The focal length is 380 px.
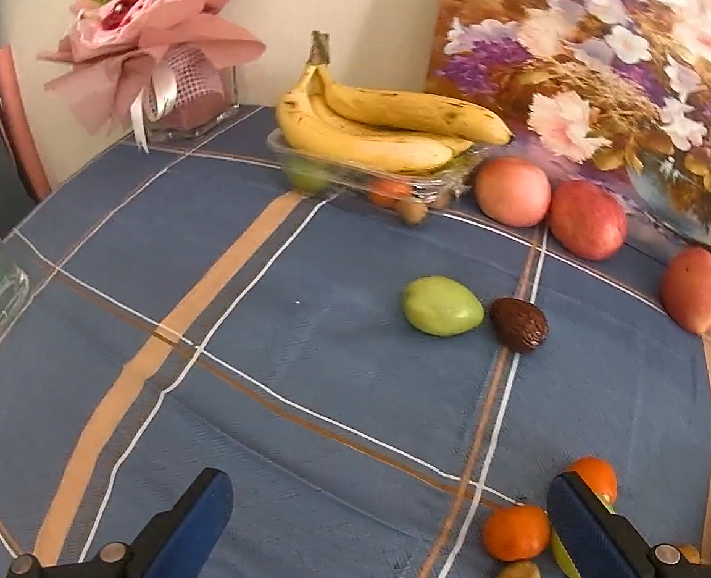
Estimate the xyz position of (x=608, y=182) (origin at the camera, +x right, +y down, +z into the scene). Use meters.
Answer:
(0.252, -0.122, 0.317)

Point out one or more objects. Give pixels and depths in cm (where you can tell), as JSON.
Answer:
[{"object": "bouquet", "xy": [150, 42]}, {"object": "flower painting", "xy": [656, 61]}, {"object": "dark nut", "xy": [518, 324], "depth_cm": 23.2}, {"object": "clear tray", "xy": [429, 184]}, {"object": "green fruit", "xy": [442, 305], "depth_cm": 23.4}]

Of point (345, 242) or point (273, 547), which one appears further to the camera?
point (345, 242)

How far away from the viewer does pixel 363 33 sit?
40.1 centimetres

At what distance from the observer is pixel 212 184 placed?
381 millimetres

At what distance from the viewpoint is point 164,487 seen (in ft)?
0.585

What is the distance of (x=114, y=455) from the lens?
0.621ft

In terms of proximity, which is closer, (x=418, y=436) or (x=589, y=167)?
(x=418, y=436)

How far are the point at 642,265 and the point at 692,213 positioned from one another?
8.6 centimetres

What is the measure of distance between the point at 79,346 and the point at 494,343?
31.9cm

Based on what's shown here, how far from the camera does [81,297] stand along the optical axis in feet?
0.918

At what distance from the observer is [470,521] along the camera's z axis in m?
0.168

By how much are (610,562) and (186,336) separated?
26.6 cm

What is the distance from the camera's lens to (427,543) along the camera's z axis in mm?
161

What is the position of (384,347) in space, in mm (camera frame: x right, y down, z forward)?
(19, 38, 244)

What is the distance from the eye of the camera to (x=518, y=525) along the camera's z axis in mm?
142

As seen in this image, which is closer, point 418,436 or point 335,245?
point 418,436

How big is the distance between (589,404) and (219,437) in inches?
9.48
